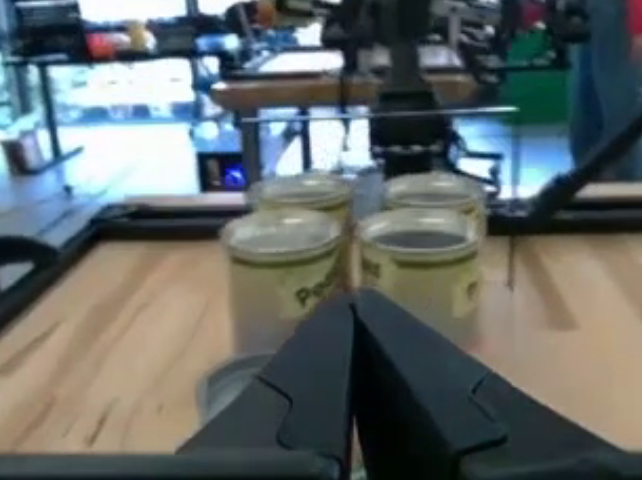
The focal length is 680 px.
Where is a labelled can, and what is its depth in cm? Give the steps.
Pixel: (283, 243)
Edges: (229, 286), (342, 272)
Apparent span = sqrt((342 - 229)^2 + (286 - 272)^2) = 114 px
Actual span ≈ 6.2 cm
Distance = focal length * actual span / apparent span = 680 * 6.2 / 114 = 37.0 cm
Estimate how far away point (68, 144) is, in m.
4.63
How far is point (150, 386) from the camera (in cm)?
50.2
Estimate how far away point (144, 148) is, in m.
4.64
